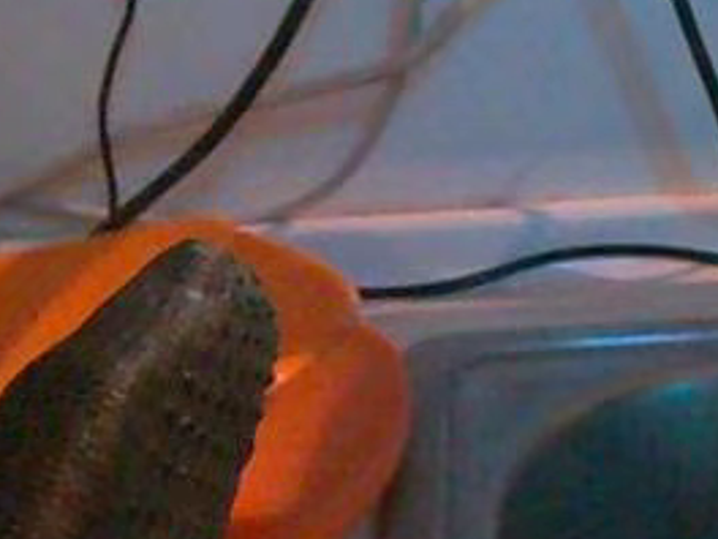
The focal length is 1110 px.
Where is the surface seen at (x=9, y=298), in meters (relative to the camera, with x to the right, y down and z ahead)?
(-0.121, 0.010, 0.411)

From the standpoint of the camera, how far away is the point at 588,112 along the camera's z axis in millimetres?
474

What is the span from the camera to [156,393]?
0.270ft

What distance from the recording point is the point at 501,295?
486mm

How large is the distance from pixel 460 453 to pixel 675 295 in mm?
149

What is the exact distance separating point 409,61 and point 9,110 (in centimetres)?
17.2

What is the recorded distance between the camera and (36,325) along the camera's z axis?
0.408 meters

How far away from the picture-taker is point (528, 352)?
0.433 meters

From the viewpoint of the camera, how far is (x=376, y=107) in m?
0.480

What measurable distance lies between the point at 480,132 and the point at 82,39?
0.562ft

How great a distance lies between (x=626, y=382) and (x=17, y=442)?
357mm

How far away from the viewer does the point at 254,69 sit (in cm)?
46.7

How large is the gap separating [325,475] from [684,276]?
211mm

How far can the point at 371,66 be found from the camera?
473mm

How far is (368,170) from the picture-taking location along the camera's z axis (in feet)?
1.617

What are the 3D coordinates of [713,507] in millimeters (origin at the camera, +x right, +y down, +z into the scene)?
(137, 93, 413)

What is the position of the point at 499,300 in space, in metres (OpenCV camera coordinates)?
(0.062, 0.015, 0.477)
